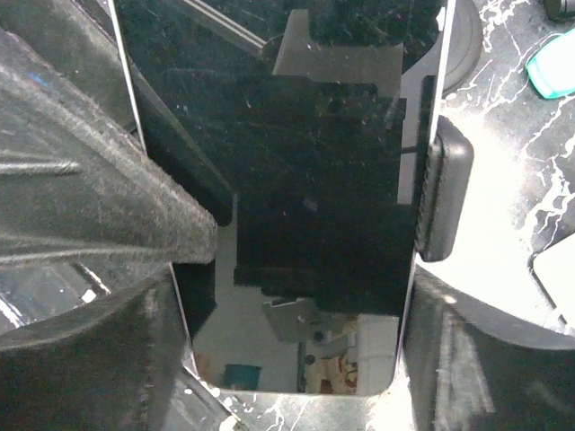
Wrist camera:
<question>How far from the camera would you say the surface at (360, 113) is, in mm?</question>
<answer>approximately 87 millimeters</answer>
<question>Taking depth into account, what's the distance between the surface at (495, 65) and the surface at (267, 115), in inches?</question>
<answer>approximately 12.0 inches</answer>
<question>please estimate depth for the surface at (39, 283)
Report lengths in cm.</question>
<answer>approximately 35.9 centimeters</answer>
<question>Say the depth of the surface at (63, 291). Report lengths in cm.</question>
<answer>approximately 35.6 centimeters</answer>
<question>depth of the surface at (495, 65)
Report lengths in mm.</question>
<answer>approximately 313 millimeters</answer>
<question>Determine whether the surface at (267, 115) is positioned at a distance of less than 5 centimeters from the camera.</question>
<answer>no</answer>
